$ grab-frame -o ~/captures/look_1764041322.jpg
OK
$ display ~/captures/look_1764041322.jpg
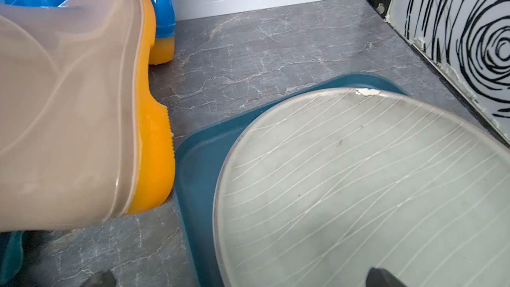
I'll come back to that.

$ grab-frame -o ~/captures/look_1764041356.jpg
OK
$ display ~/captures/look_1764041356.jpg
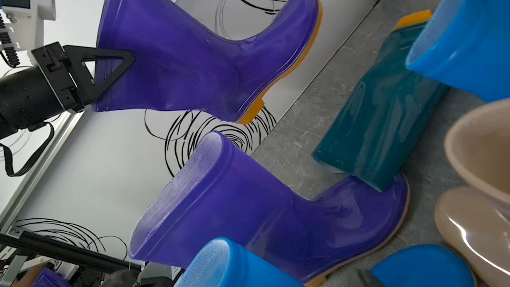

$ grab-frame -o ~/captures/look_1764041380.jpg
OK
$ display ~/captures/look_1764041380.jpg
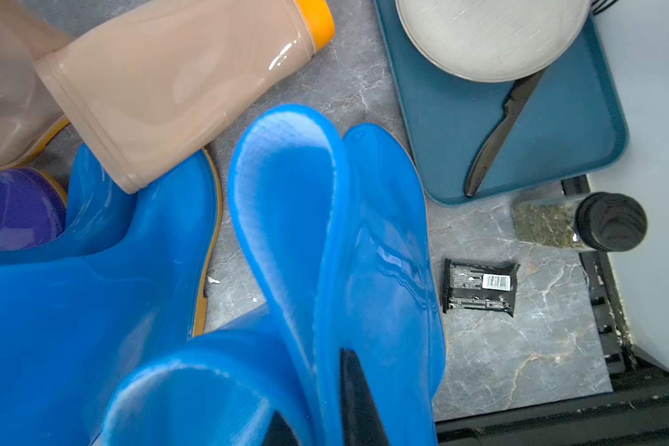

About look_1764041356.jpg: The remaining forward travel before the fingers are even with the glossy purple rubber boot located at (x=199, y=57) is 13.1 in.
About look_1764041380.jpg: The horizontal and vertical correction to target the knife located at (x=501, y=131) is 7.7 in to the right and 0.1 in up.
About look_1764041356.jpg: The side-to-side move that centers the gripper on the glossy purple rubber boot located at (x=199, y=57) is 2.6 in to the left.
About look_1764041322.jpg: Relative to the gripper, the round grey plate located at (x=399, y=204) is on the right.
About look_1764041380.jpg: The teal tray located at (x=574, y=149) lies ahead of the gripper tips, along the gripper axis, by 9.9 in.
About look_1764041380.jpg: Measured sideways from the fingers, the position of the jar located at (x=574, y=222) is 7.9 in to the right.
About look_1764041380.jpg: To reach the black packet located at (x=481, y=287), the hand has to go right.
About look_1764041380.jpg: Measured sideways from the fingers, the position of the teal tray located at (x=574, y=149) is 10.7 in to the right.
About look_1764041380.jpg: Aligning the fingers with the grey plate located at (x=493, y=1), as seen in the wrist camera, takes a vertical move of 4.8 in up.
